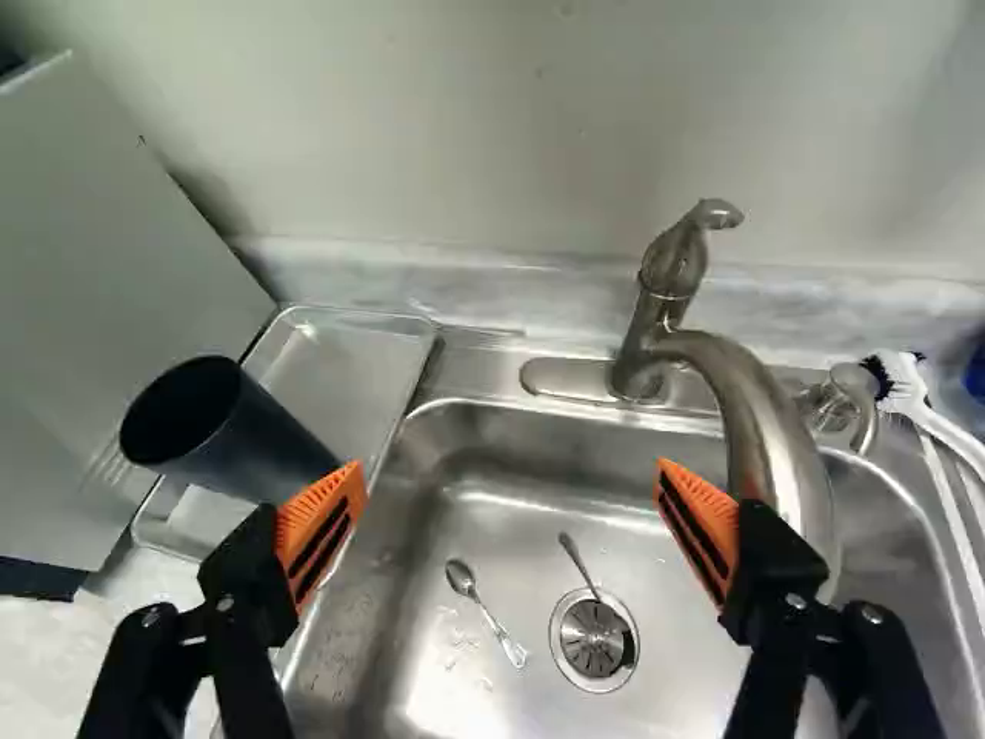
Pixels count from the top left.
**Which is farther from the spot the photo was taken from, the metal tray or the dark cup? Reply in plain English.**
Looks like the metal tray.

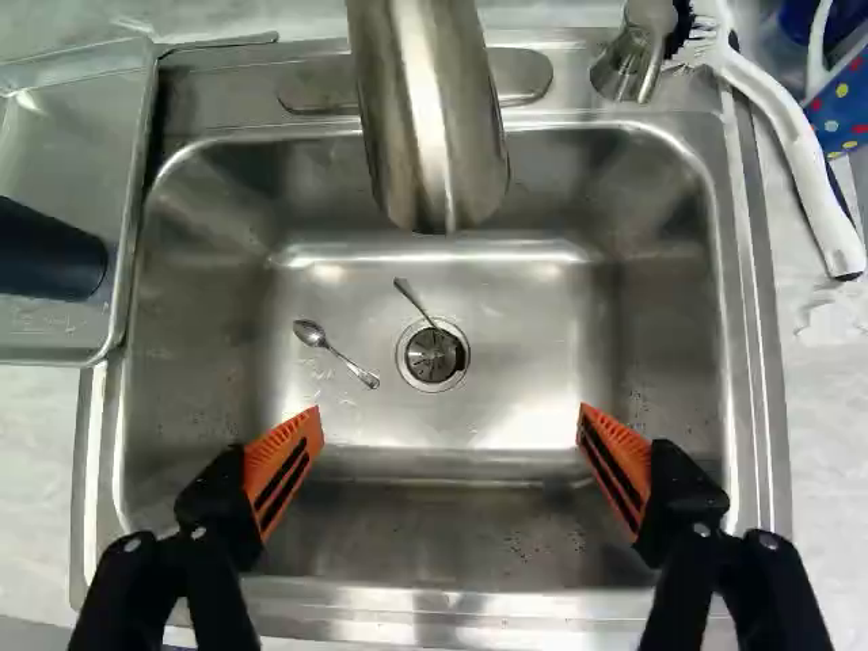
**Which is farther from the spot the photo was taken from, the faucet at (438,163) or the drain at (431,358)? Reply in plain English.**
Looks like the drain.

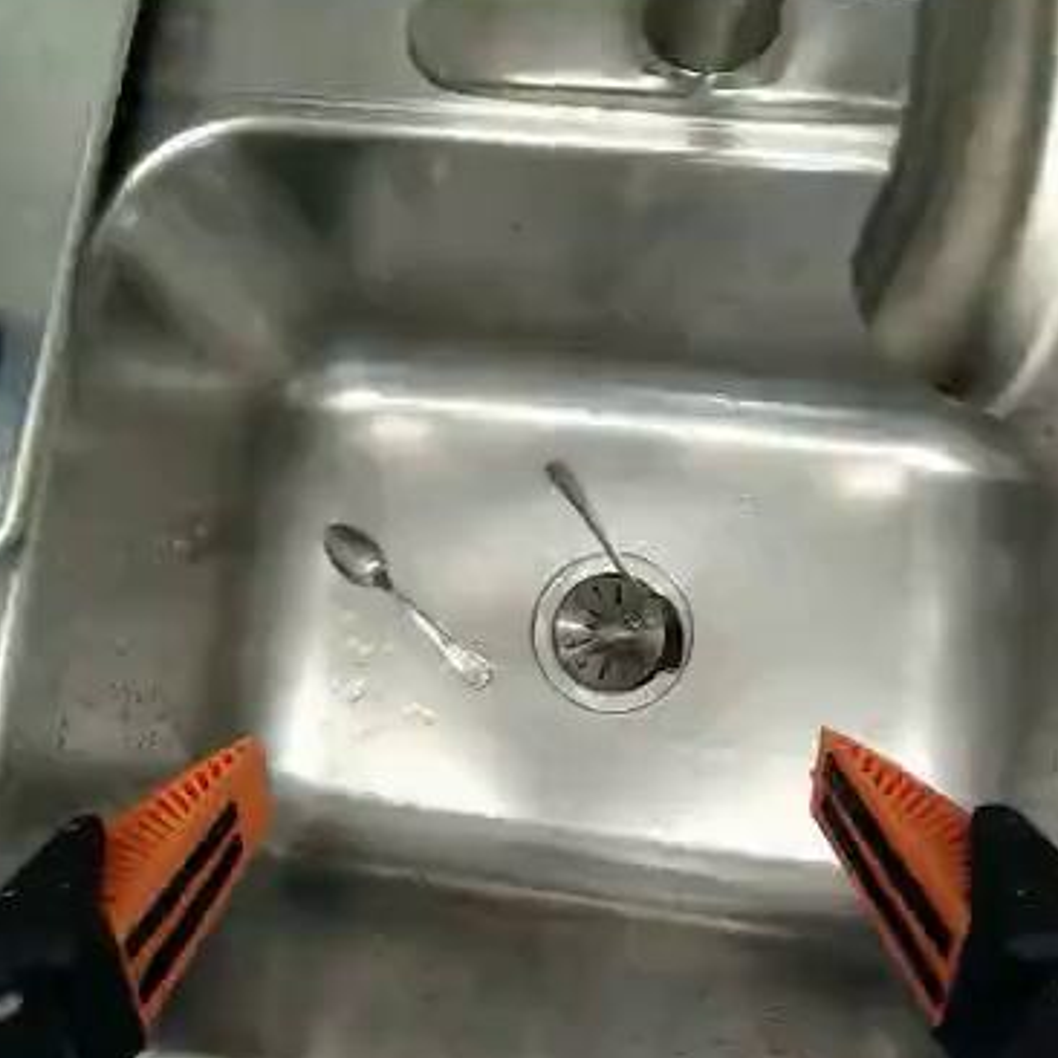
**Which is farther from the spot the photo was taken from, the drain at (608,634) or the faucet at (1033,247)? Reply in plain English.**
Looks like the drain.

